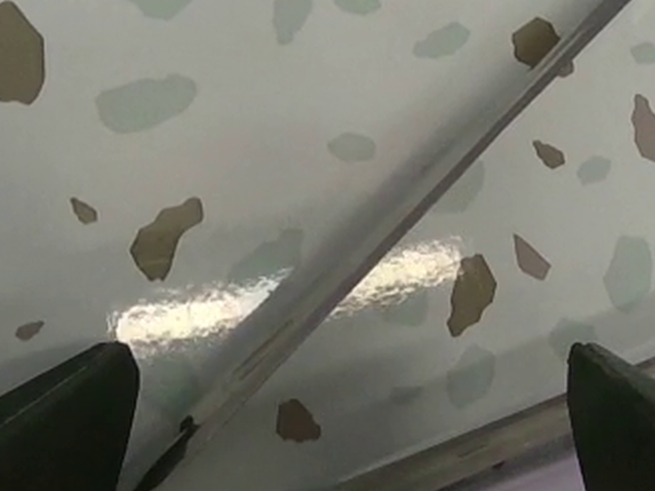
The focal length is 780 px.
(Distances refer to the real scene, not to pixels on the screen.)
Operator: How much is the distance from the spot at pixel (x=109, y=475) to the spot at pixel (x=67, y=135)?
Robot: 0.068 metres
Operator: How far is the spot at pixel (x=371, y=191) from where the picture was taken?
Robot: 0.182 metres
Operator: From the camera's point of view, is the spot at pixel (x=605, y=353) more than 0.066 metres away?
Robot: Yes
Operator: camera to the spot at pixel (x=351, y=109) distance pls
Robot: 0.183 metres
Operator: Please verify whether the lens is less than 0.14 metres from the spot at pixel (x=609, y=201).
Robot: No
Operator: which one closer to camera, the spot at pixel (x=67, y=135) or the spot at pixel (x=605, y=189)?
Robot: The spot at pixel (x=67, y=135)
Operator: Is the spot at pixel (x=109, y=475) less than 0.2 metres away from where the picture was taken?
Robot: Yes
